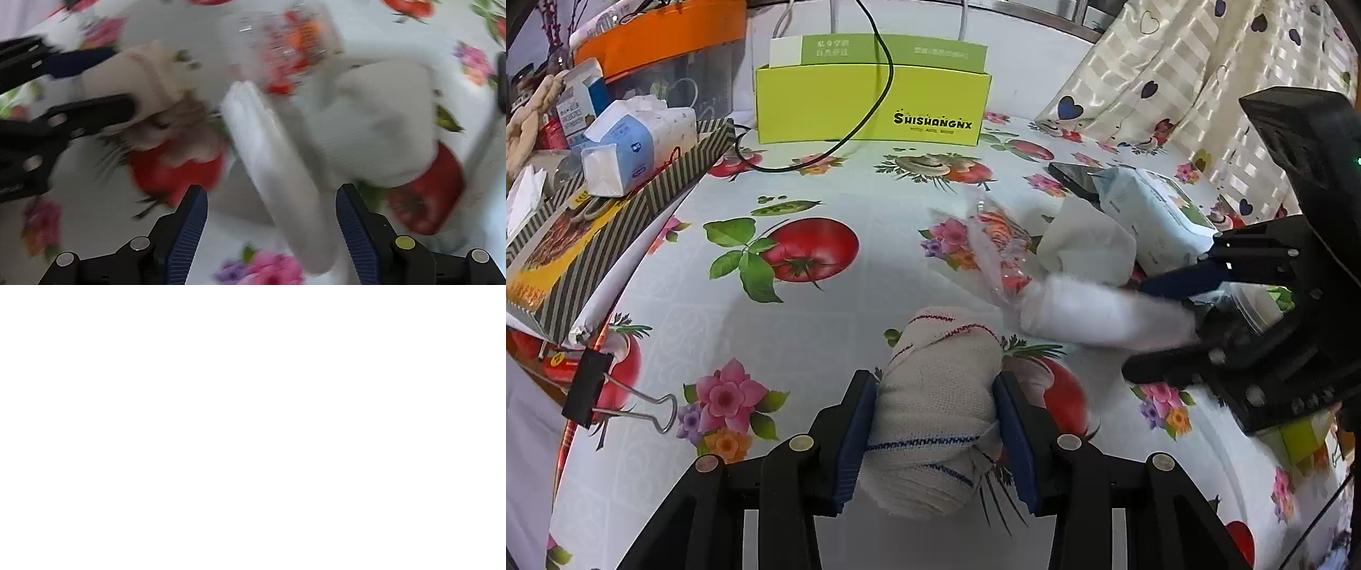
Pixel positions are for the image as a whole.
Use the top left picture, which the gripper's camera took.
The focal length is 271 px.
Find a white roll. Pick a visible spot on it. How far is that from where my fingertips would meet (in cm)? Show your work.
Where the fingertips would meet: pixel (272, 194), depth ≈ 12.9 cm
White roll: pixel (284, 172), depth ≈ 11.8 cm
Forward = object depth − fingertip depth = 11.8 − 12.9 = -1.1 cm
Right of the fingertips ≈ 0.5 cm
Down from the fingertips ≈ -1.3 cm
Total distance = √(forward² + right² + down²) = √((-1.1)² + 0.5² + (-1.3)²) = 1.8 cm
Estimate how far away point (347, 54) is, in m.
0.195
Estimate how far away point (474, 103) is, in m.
0.178
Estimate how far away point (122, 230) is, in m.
0.141
